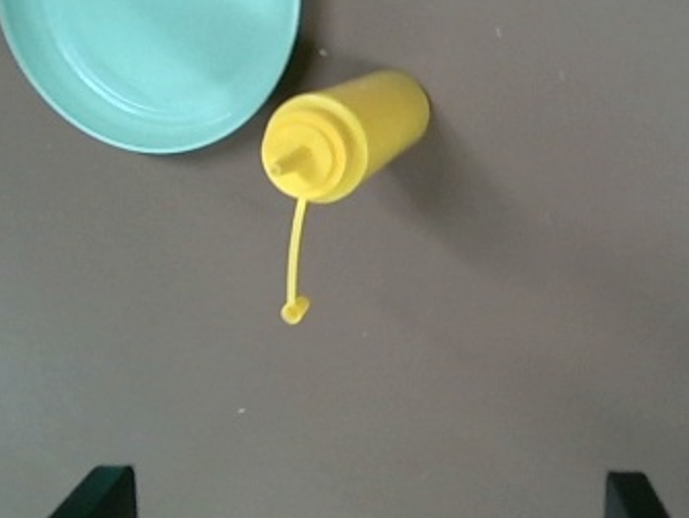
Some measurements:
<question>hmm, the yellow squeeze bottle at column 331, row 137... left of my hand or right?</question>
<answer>left</answer>
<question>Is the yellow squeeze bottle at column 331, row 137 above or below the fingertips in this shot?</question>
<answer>above</answer>
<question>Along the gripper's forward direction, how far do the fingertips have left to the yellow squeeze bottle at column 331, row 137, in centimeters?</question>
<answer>17.5 cm</answer>
